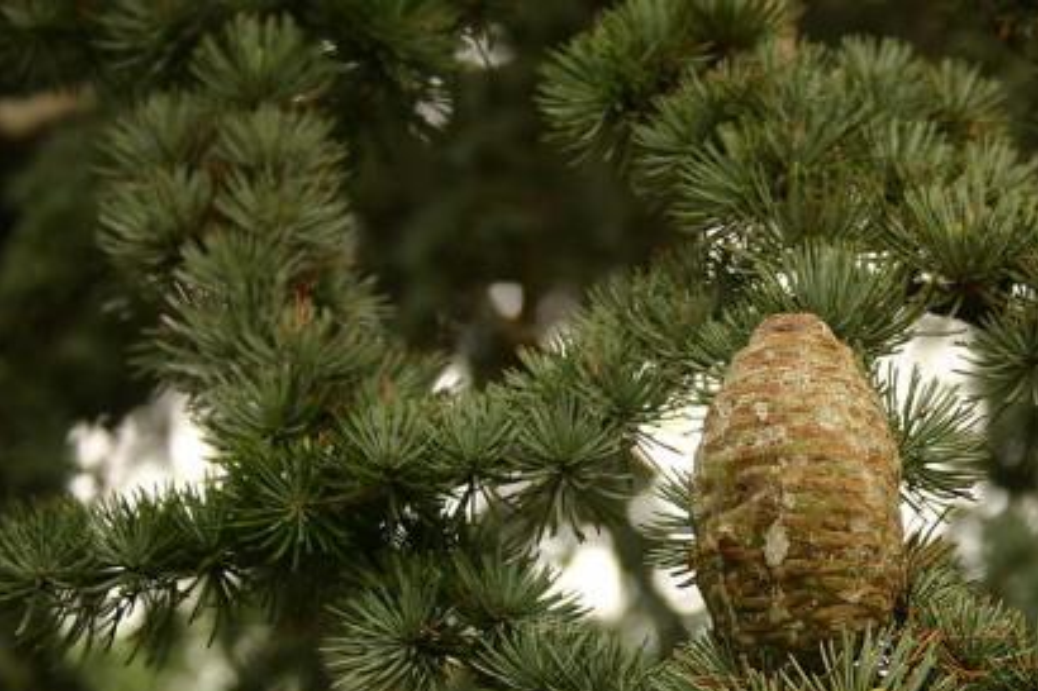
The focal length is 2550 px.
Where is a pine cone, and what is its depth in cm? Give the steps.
Position in the image: (796, 494)
Endpoints: (796, 315), (796, 654)
Apparent size = 654 - 315 = 339 px
Actual size ≈ 7.7 cm
Depth = focal length · actual size / apparent size = 2550 · 7.7 / 339 = 57.9 cm
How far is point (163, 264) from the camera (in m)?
0.752
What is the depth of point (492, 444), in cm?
63.7
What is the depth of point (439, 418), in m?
0.643
